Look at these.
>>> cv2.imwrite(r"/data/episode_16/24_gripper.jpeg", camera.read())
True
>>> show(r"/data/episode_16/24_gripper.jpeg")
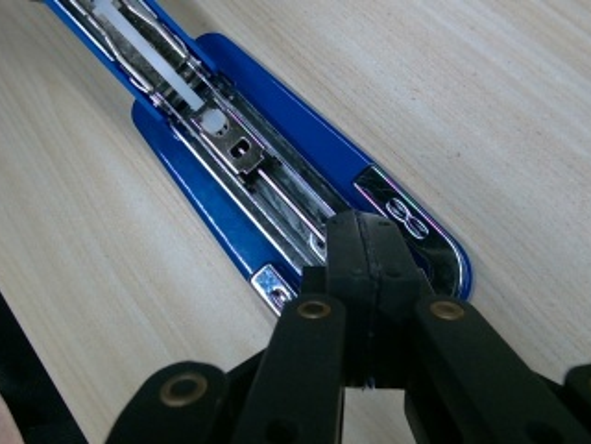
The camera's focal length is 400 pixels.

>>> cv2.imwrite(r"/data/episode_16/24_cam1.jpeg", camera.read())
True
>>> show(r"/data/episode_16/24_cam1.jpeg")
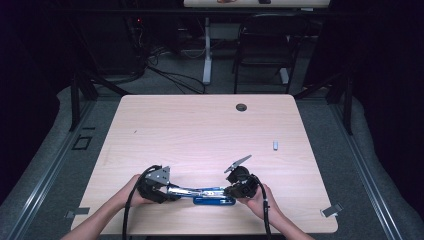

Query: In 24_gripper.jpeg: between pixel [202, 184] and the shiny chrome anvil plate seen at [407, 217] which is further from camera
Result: Pixel [202, 184].
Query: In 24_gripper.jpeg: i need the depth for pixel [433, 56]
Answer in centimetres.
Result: 14.3 cm.
